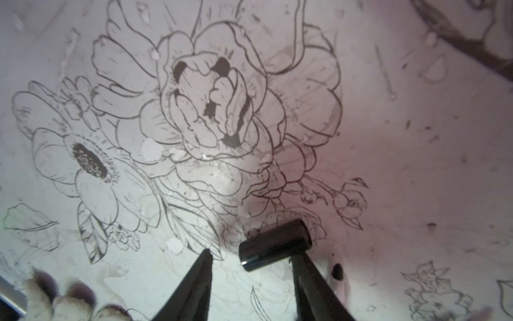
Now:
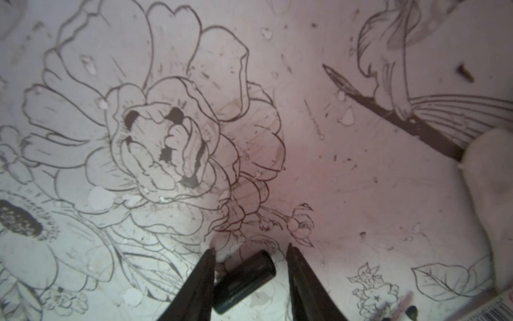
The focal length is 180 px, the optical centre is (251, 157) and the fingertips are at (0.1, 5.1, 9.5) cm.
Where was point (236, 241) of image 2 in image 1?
[274, 209]
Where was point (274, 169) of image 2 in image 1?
[325, 134]
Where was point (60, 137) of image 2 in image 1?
[120, 88]
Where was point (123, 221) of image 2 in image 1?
[169, 173]
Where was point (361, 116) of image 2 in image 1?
[458, 69]
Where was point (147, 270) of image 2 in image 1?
[188, 224]
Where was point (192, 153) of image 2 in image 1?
[236, 110]
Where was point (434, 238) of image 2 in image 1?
out of view
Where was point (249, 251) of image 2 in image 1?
[287, 221]
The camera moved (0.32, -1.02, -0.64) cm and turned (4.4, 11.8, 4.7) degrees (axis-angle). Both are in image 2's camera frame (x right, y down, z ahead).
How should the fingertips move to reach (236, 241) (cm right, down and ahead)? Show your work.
In image 1: (274, 209)
Lens distortion: small, but non-square pixels can throw off triangulation
Depth ≈ 9.5 cm
Right of the camera ≈ -0.8 cm
Down from the camera ≈ 4.1 cm
From the fingertips = (right, down, depth) − fingertips = (-0.8, 4.1, 9.5) − (0.1, 5.1, 9.5) = (-0.9, -1.0, 0.0) cm
Between the fingers? yes
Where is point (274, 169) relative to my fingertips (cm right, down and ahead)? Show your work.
In image 1: (325, 134)
Lens distortion: small
Corrected for the turn = (325, 134) rotated by (-4.4, -11.8, -4.7) degrees = (283, 145)
Shift in y = 145 − 169 = -24 px
Pixels from centre = 145 − 157 = -12 px
Depth = (focal length × move down − pixels from centre × move ahead) ÷ shift = (180 × (-1.02) − (-12) × (-0.64)) ÷ (-24) = (-183.6 − 7.68) ÷ (-24) = -191.28 ÷ (-24) = 8.0 cm
Right of the camera = (x − centre x) × depth ÷ focal length = (274 − 251) × 8.0 ÷ 180 = 1.0 cm
Down from the camera = (y − centre y) × depth ÷ focal length = (169 − 157) × 8.0 ÷ 180 = 0.5 cm
From the fingertips = (right, down, depth) − fingertips = (1.0, 0.5, 8.0) − (0.1, 5.1, 9.5) = (0.9, -4.6, -1.5) cm
Between the fingers? no
